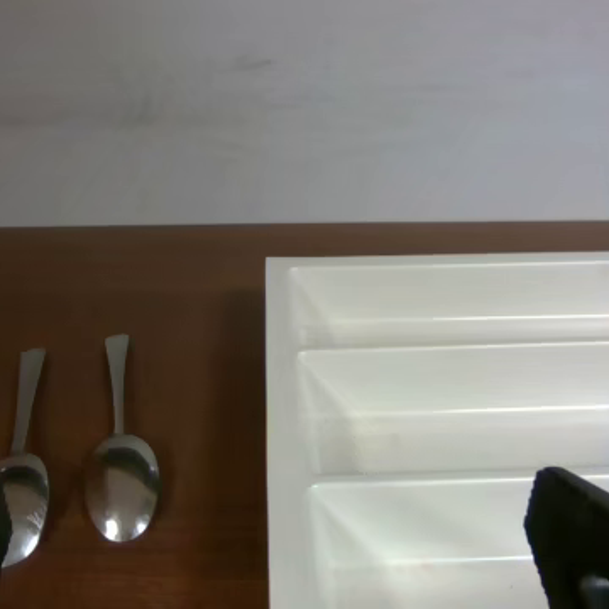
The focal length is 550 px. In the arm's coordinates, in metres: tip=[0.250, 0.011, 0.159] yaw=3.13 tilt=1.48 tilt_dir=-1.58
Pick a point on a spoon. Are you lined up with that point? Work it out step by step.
Spoon: pixel (122, 471)
Going straight down, the gripper lands: below the picture
Offset right in the picture ≈ -0.086 m
Offset up in the picture ≈ 0.146 m
Picture right, in the arm's axes = (cos(yaw), sin(yaw)) = (cos(3.13), sin(3.13)) = (-1.000, 0.012)
Picture up, in the arm's axes = (-sin(yaw), cos(yaw)) = (-0.012, -1.000)
Move = offset right · picture right + offset up · picture up = -0.086 · (-1.000, 0.012) + 0.146 · (-0.012, -1.000) = (0.084, -0.147) m
New position = tip + move = (0.250, 0.011) + (0.084, -0.147) = (0.334, -0.136) m
Length of the move = √(0.084² + (-0.147)²) = 0.169 m
Lined up (within 0.02 m)? 0.169 ≥ 0.02, so no
